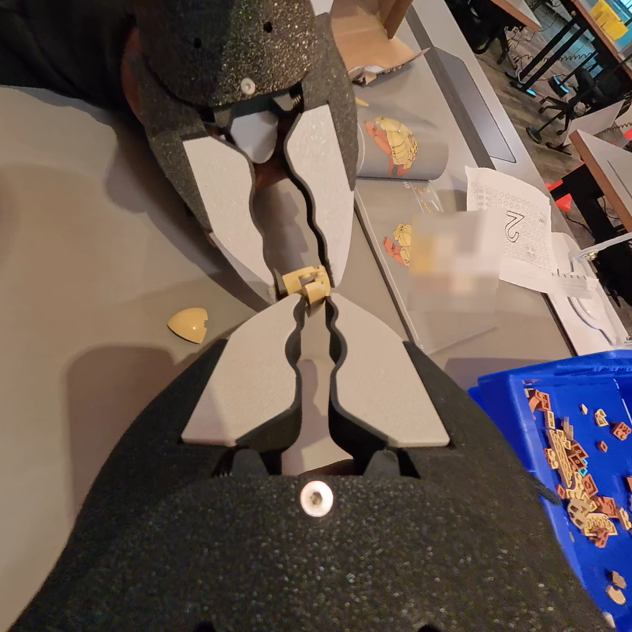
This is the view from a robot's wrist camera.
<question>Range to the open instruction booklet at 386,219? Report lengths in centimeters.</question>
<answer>26.5</answer>
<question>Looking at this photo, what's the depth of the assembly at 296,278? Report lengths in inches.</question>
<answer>5.6</answer>
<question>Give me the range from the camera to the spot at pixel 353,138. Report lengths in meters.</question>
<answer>0.134</answer>
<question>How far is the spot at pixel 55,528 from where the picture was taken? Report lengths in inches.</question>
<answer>4.5</answer>
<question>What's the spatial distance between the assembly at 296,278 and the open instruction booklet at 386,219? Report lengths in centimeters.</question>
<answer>16.6</answer>
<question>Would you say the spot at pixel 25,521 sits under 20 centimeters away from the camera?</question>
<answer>Yes.</answer>
